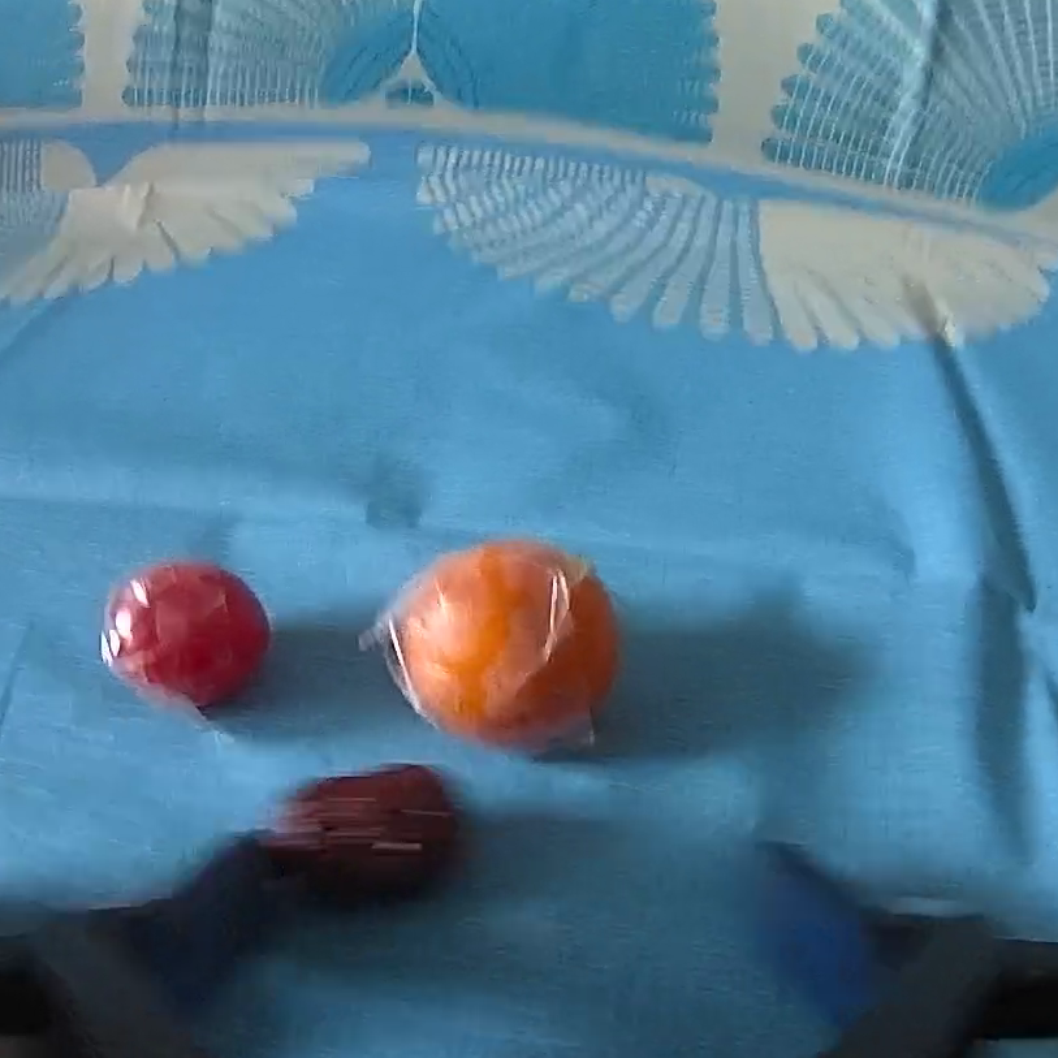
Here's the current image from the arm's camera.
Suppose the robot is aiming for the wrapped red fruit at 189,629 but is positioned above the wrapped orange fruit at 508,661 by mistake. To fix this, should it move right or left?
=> Left
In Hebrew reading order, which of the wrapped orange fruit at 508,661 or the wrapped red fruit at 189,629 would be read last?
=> The wrapped red fruit
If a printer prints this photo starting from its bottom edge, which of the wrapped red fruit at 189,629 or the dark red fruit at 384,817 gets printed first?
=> The dark red fruit
